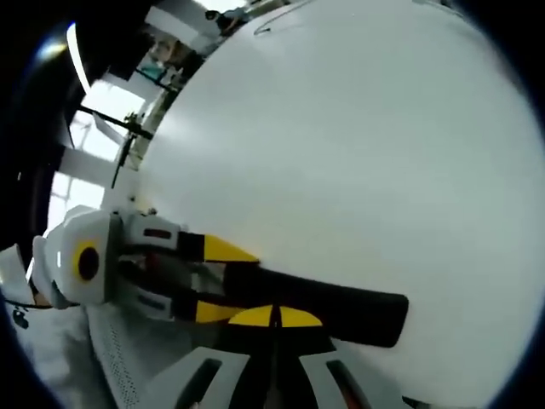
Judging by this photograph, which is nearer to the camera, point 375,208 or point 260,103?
point 375,208

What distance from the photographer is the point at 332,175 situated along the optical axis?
14.6cm

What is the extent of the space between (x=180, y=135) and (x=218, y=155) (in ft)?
0.79

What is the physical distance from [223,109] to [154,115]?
194.2 centimetres

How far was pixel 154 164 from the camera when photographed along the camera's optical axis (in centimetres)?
47.1

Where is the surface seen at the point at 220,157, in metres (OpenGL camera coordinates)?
(-0.081, 0.094, -0.249)

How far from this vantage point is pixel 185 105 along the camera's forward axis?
0.47 meters

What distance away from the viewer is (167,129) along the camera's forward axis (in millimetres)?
508

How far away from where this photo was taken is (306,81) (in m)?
0.19

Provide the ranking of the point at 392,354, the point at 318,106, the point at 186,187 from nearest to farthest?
the point at 392,354
the point at 318,106
the point at 186,187

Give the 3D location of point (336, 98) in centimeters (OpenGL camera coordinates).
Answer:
(7.0, 13.6, -15.9)

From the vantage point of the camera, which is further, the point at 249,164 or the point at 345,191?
the point at 249,164

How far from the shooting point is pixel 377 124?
12.9 cm

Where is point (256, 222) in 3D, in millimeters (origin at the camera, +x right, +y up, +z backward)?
(-18, -3, -183)

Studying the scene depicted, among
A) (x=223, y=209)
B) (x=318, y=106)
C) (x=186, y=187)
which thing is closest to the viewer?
(x=318, y=106)

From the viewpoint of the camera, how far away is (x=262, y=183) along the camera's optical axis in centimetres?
18.9

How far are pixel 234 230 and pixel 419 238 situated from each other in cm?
17.9

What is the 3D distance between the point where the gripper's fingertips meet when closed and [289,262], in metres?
0.03

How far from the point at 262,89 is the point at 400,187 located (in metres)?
0.26

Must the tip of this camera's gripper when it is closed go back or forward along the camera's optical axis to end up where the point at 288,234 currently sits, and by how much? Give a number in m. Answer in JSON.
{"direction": "forward", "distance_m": 0.033}

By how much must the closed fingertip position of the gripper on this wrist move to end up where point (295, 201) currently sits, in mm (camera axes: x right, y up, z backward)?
(8, 72, -34)

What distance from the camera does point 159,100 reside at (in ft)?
4.48

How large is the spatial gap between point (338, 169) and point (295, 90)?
145 millimetres

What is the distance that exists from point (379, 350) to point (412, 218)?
0.10m

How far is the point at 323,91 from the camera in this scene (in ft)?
0.56

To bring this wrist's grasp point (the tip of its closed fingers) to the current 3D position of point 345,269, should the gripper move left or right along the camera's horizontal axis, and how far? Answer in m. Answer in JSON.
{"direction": "right", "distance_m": 0.043}
